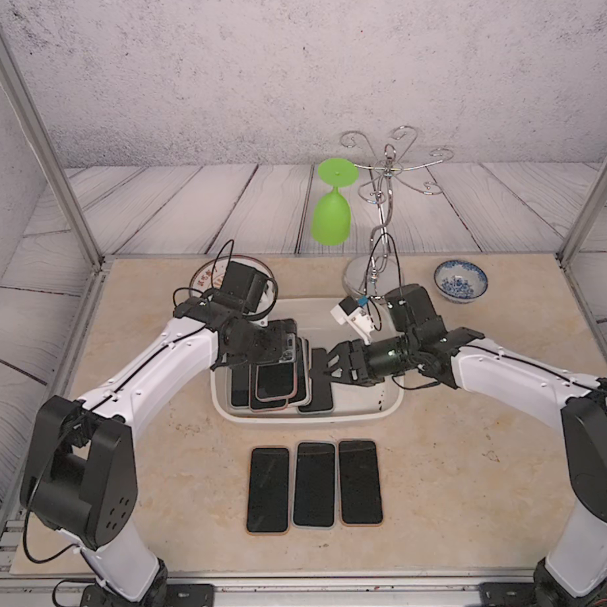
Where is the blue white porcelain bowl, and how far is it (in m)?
(459, 281), 1.164 m
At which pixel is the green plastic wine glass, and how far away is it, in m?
(330, 216), 0.988 m
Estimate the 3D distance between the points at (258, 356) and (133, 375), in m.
0.279
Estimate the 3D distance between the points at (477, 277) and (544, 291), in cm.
17.4
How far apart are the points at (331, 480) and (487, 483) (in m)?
0.275
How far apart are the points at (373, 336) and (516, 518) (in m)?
0.395
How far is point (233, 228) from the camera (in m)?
1.212
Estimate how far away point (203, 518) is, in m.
0.845
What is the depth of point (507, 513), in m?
0.846
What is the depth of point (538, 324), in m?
1.114
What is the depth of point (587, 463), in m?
0.486
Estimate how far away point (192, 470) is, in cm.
90.1
